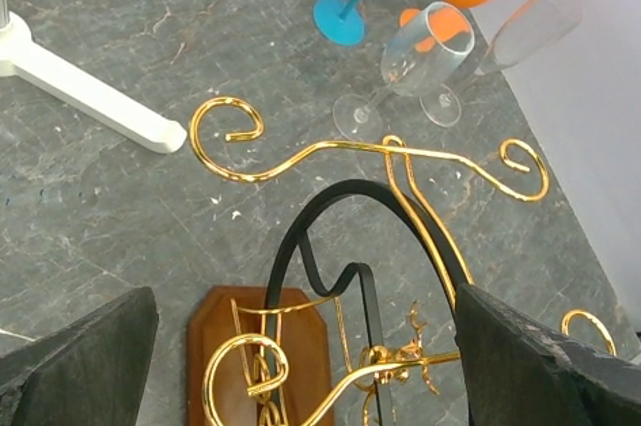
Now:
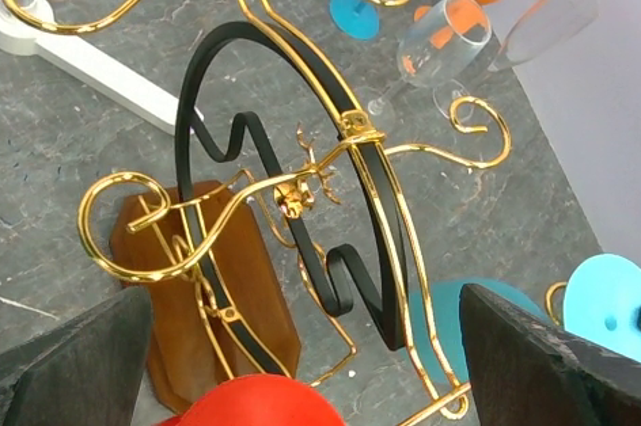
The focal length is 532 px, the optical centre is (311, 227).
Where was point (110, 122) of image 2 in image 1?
[92, 142]
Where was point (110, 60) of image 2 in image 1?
[90, 78]
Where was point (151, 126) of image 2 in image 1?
[134, 144]
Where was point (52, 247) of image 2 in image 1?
[36, 271]
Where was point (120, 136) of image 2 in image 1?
[102, 155]
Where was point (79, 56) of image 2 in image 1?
[59, 75]
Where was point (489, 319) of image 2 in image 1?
on the gripper
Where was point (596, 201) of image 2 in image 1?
[587, 201]
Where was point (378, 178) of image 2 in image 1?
moved
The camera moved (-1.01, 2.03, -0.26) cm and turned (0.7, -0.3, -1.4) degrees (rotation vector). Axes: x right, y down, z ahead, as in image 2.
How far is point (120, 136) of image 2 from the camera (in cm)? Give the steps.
Match in image 1: (102, 155)
Lens distortion: small
With the camera's turn undone = (102, 155) rotated by (-0.7, 0.3, 1.4) degrees = (107, 157)
Shift in y = 157 - 136 = 21 px
Pixels from centre = 157 - 227 = -70 px
Depth = (focal length * move down - pixels from centre * move ahead) / shift = (532 * 2.03 - (-70) * (-0.26)) / 21 = (1079.96 - 18.2) / 21 = 1061.76 / 21 = 50.6 cm
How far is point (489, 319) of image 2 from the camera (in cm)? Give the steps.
Match in image 1: it moves with the camera, so can't triangulate
Depth by eye: about 12.4 cm
